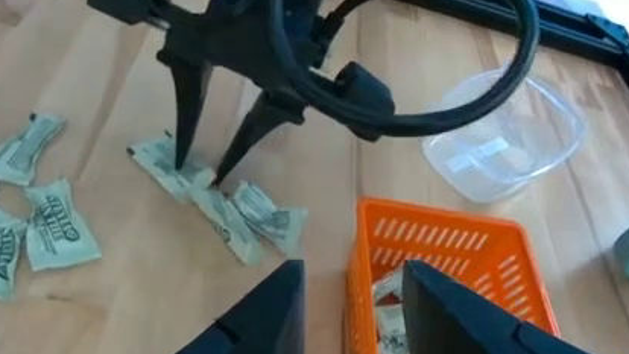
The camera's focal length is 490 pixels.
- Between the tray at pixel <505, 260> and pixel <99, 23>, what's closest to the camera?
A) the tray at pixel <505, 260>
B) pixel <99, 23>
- A
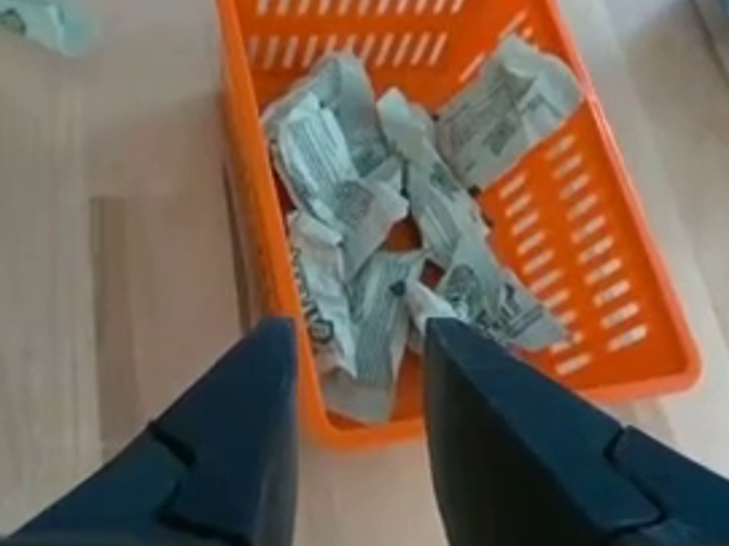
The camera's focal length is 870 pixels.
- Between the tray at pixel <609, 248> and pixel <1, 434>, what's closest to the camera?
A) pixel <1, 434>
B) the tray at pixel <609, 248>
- A
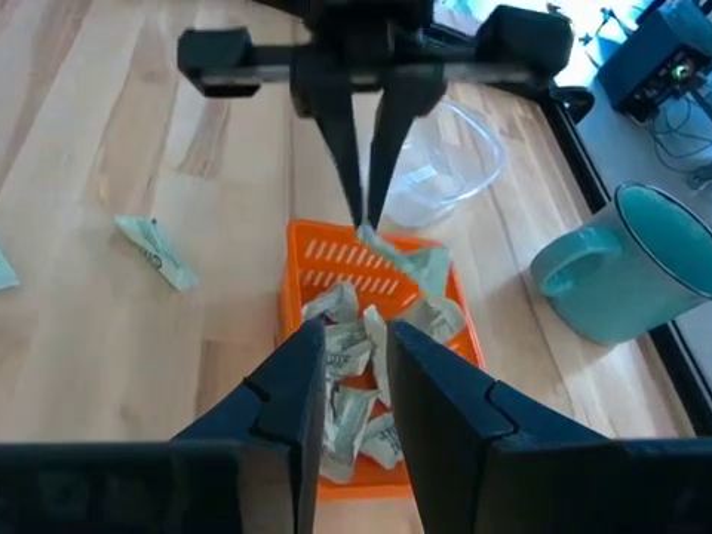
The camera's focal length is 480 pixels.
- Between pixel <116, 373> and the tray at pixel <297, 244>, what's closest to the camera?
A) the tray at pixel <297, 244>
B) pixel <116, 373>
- B
